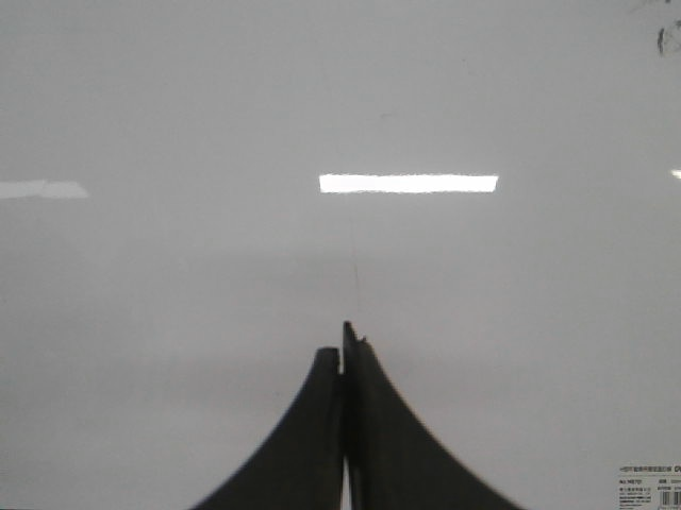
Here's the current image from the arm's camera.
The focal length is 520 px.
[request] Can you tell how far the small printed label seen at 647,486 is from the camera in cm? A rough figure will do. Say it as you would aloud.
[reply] Thirty-two centimetres.
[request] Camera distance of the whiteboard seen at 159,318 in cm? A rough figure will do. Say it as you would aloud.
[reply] Thirty-three centimetres.
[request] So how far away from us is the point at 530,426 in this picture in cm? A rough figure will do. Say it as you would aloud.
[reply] Thirty-two centimetres.
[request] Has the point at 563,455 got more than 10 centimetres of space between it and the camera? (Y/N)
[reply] Y.
